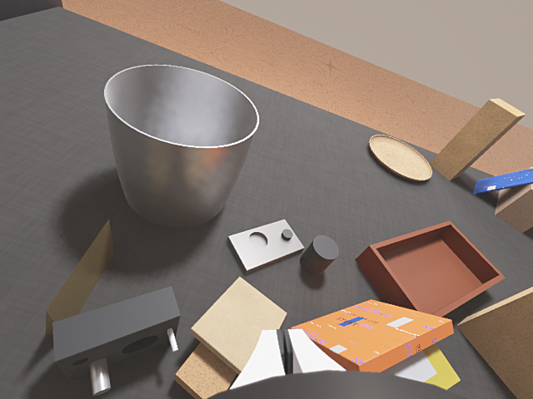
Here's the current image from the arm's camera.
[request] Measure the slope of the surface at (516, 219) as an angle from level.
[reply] 90 deg
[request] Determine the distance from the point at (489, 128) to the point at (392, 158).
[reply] 0.186 m
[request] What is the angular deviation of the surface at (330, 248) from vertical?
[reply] 90 deg
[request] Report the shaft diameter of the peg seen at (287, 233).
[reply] 0.015 m
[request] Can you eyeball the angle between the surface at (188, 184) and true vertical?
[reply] 3 deg
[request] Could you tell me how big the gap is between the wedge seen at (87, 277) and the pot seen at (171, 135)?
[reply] 0.047 m
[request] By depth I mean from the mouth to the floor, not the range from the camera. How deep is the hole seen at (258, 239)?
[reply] 0.007 m
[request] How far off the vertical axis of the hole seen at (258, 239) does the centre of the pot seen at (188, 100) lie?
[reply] 0.132 m
